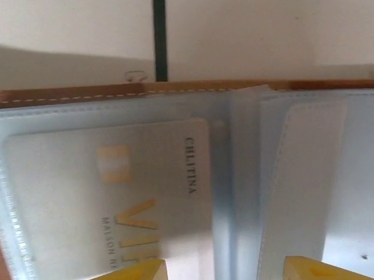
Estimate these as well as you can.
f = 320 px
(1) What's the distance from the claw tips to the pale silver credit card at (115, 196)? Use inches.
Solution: 1.6
